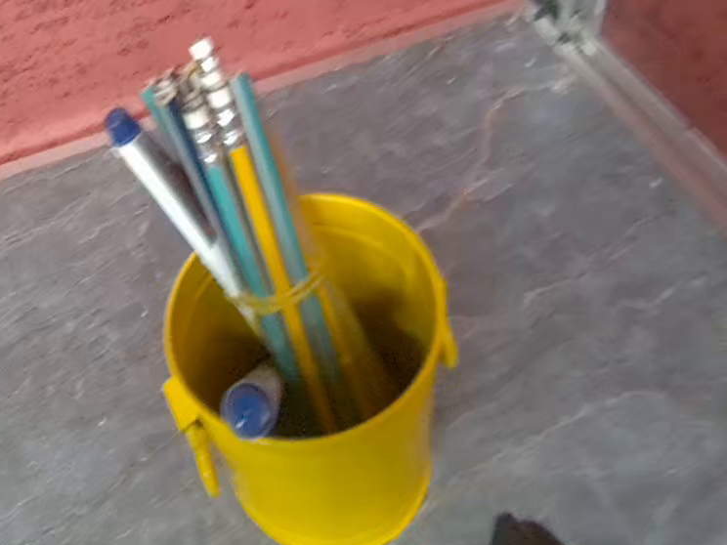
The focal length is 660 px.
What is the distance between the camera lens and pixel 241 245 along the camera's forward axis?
0.718 ft

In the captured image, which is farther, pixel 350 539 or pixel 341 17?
pixel 341 17

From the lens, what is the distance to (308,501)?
0.809ft

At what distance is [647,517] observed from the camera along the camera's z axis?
31.8cm

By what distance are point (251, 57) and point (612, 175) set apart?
9.61 inches

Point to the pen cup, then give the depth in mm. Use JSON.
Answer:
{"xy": [320, 479], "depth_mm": 232}

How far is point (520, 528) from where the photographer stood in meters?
0.104

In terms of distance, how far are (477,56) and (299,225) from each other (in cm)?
28.6

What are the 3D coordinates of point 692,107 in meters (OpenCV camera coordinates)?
(0.197, -0.101, 0.487)

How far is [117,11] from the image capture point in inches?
16.21

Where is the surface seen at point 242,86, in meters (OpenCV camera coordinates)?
(-0.037, -0.055, 0.202)

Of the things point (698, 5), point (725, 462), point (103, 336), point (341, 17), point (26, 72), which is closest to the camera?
point (725, 462)

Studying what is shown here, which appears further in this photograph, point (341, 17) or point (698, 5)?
point (341, 17)

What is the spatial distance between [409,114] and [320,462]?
274mm

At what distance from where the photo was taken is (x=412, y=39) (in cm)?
48.3

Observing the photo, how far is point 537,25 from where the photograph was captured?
1.592ft

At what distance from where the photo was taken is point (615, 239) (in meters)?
0.391

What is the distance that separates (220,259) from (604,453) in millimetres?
192
